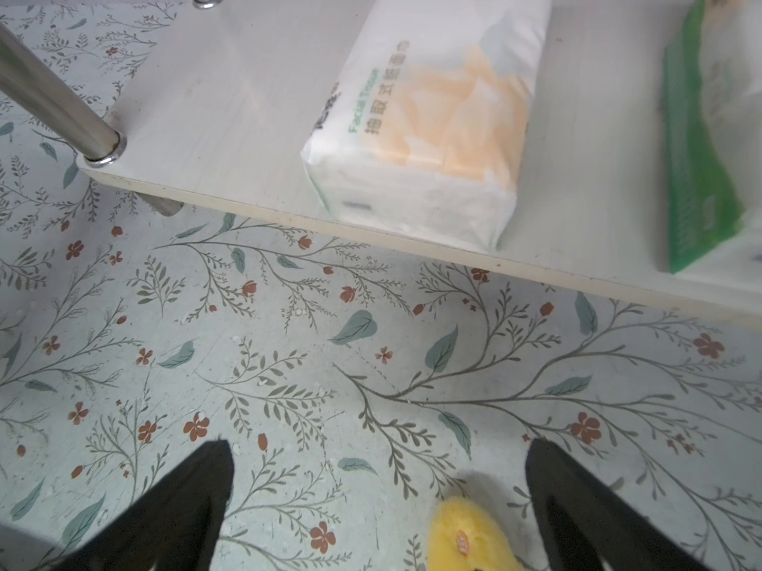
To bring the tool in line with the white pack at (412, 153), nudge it right.
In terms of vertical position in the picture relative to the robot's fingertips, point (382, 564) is further down.
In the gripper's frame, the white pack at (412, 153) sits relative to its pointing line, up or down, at 2.9 inches up.
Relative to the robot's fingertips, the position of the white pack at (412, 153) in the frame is higher.
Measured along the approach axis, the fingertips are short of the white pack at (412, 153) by 2.5 inches.
